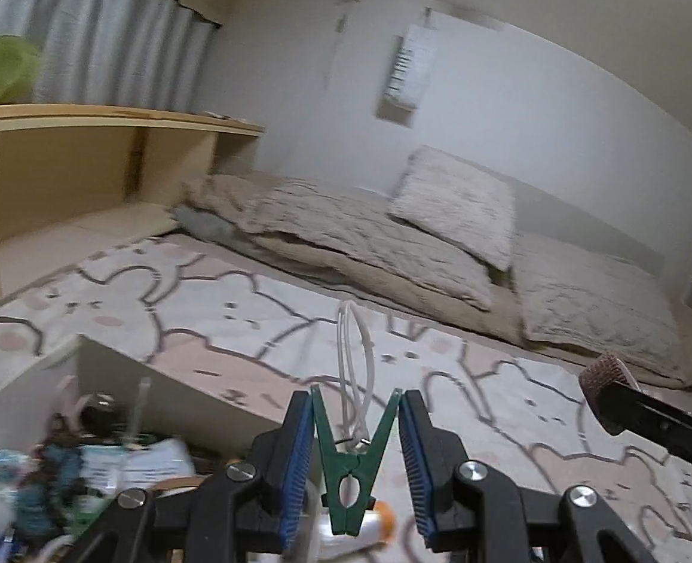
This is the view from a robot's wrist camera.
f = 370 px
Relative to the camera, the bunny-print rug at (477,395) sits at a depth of 599 millimetres.
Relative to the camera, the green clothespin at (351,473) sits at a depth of 103 millimetres.
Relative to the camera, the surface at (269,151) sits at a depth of 1273 millimetres.
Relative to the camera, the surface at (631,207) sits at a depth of 1106 millimetres.
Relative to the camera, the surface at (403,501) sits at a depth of 360 millimetres.
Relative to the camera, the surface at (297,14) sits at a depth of 1084 millimetres.
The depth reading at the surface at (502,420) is 543 millimetres.
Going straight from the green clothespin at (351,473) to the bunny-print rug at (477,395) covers 564 millimetres.
